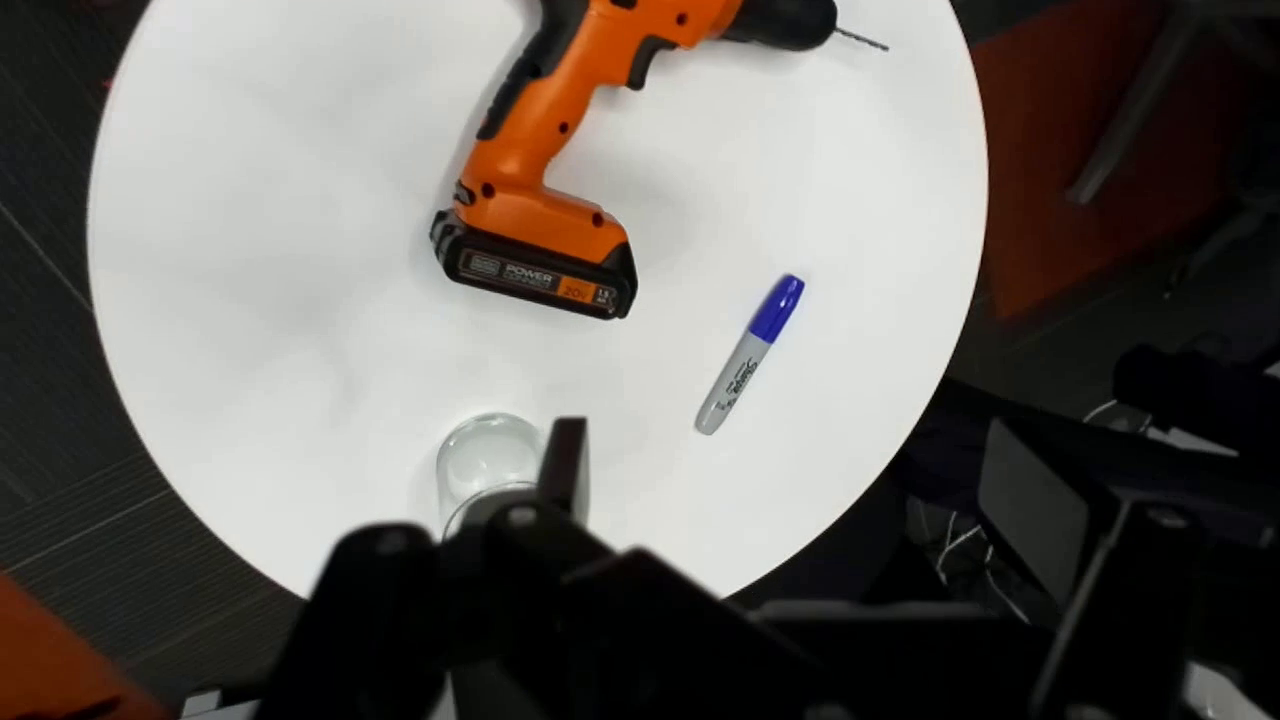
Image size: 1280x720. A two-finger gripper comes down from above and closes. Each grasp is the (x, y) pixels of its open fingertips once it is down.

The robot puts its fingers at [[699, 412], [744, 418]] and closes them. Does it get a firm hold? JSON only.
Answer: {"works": false, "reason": "off_balance"}

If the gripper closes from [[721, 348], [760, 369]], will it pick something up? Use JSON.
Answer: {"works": true}

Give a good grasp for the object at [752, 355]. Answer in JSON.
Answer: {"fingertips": [[721, 321], [784, 353]]}

